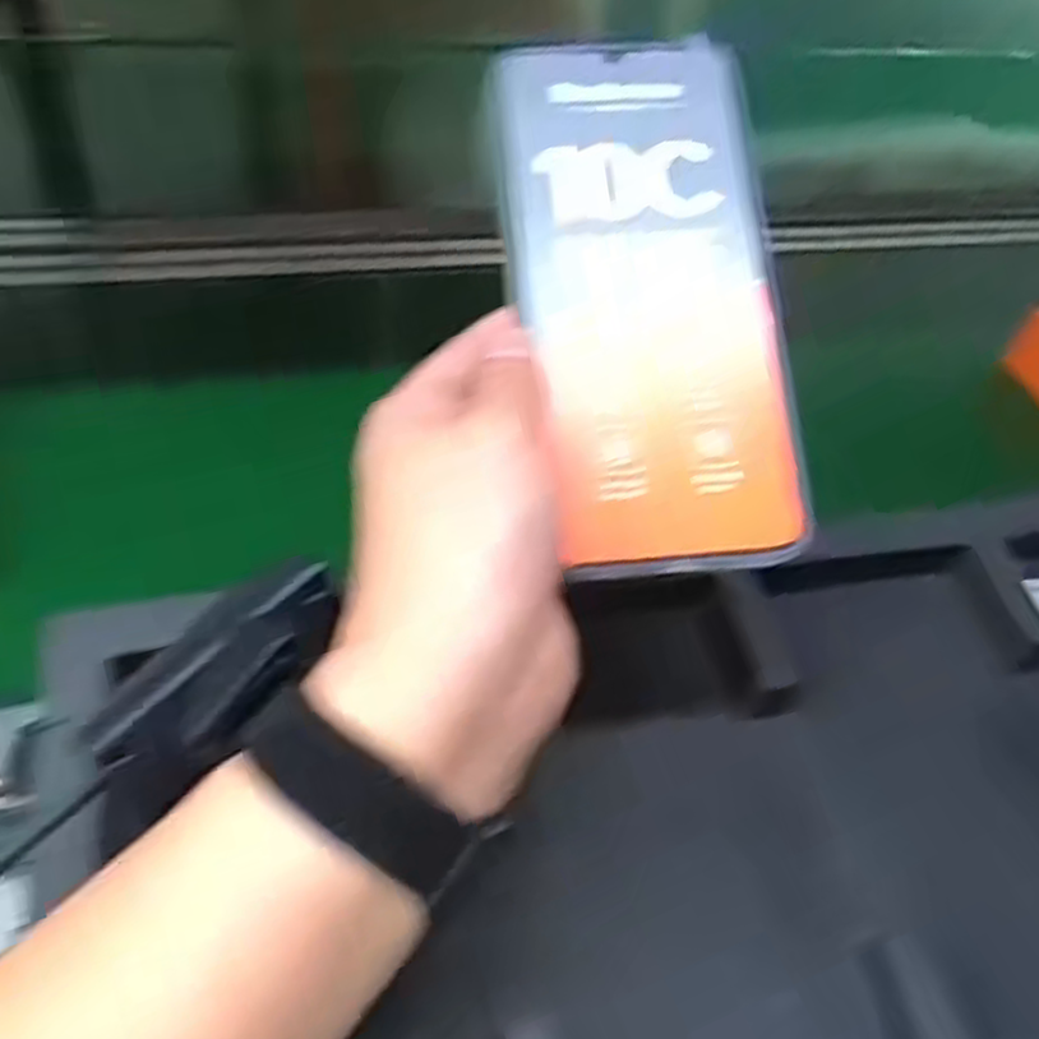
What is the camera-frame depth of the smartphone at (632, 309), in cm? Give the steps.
Edges: (605, 46), (688, 572)
True size across the line of sight ≈ 16.4 cm
Size in pixels = √((688 - 605)² + (572 - 46)²) = 533 px
Focal length ≈ 950 px
Distance from the camera = focal length × true size / size in pixels = 950 × 16.4 / 533 = 29.2 cm
